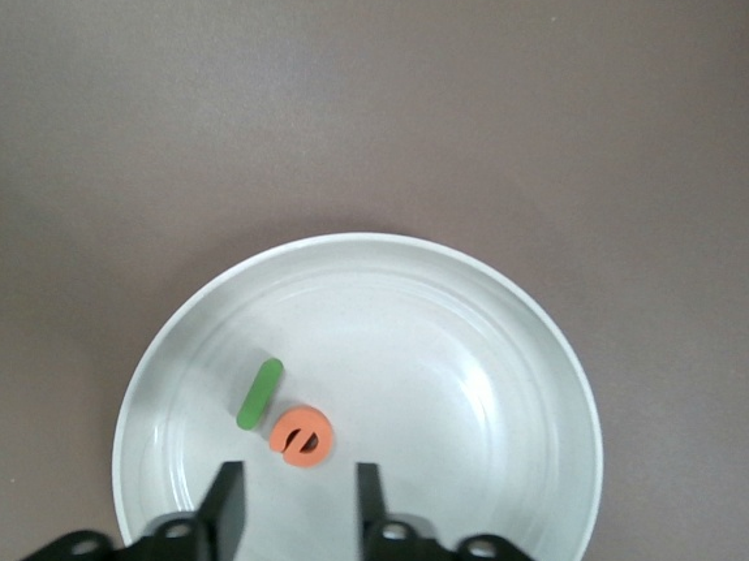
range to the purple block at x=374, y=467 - Can't see any purple block
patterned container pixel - No patterned container in view
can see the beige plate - Y
